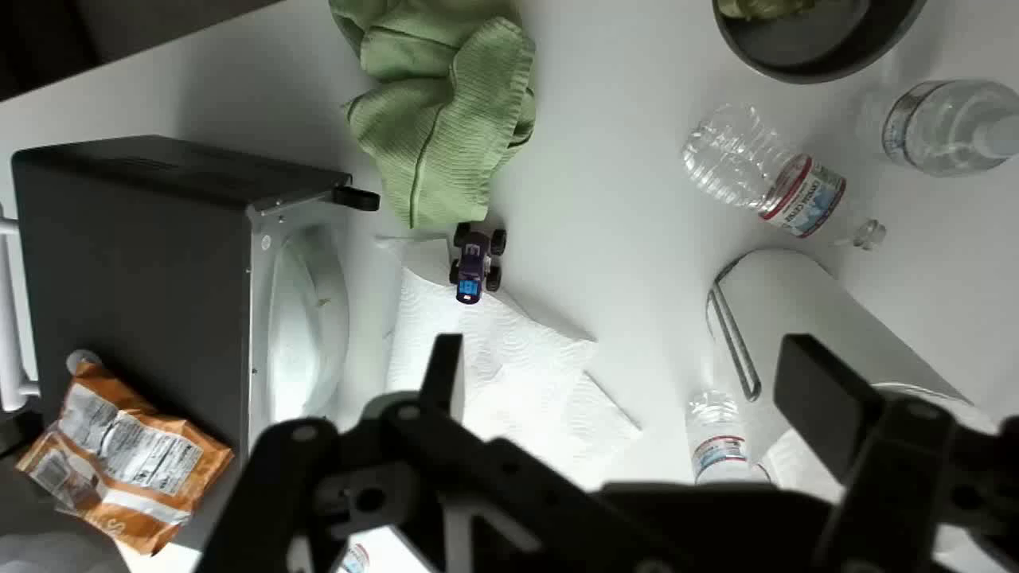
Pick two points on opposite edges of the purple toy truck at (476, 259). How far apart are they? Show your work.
True size ≈ 7.3 cm
Edge pixels: (470, 303), (481, 232)
Apparent size = √((481 − 470)² + (303 − 232)²) = 72 px
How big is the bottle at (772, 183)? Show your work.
True size ≈ 18.8 cm
Edge pixels: (698, 125), (851, 244)
Apparent size = √((851 − 698)² + (244 − 125)²) = 194 px
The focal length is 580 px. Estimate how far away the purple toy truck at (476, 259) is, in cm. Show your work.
Distance from the camera = focal length × true size ÷ apparent size = 580 × 7.3 ÷ 72 = 58.8 cm
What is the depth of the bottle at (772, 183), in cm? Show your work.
Distance from the camera = focal length × true size ÷ apparent size = 580 × 18.8 ÷ 194 = 56.2 cm
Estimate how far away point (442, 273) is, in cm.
61.3
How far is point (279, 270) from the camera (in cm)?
50.1
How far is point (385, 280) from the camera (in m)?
0.660
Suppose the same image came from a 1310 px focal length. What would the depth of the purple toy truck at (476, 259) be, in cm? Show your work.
Distance from the camera = focal length × true size ÷ apparent size = 1310 × 7.3 ÷ 72 = 132.8 cm
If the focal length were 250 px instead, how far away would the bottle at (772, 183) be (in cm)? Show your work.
Distance from the camera = focal length × true size ÷ apparent size = 250 × 18.8 ÷ 194 = 24.2 cm
